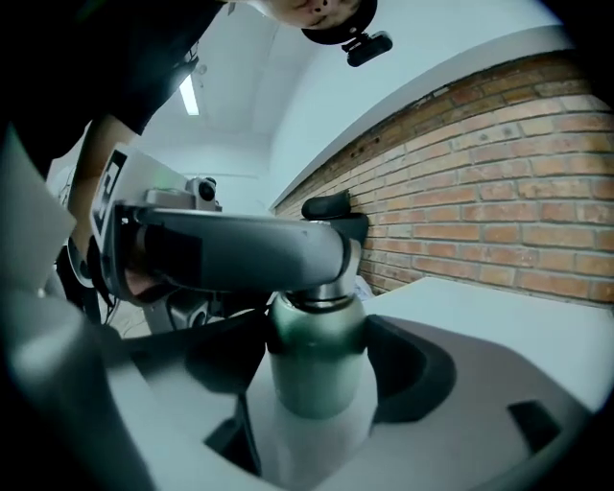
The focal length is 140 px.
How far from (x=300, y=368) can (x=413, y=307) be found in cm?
29.6

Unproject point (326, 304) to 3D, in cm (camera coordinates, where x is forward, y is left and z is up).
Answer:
(6.9, -0.8, -3.1)

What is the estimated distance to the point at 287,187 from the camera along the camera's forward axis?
160.8 cm

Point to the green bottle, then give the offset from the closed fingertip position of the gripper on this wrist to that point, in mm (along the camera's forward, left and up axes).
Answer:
(317, 360), offset (-41, -11, -10)

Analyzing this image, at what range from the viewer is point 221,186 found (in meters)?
2.59

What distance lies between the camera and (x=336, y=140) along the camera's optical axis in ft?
2.39

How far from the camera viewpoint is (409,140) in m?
0.46

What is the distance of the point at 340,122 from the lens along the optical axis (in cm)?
64.6

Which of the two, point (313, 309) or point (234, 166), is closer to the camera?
point (313, 309)

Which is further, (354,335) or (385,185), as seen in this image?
(385,185)

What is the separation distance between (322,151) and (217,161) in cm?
286.8

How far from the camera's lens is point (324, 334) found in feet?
0.22

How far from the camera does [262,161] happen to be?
301.3cm

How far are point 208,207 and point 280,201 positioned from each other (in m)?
2.57

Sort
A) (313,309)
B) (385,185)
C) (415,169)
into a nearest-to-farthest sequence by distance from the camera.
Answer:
(313,309), (415,169), (385,185)

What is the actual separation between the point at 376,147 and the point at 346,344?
32.94 inches

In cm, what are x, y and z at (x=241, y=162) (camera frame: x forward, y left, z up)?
(278.0, 152.6, 177.5)

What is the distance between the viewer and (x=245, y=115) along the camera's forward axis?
231.2 centimetres
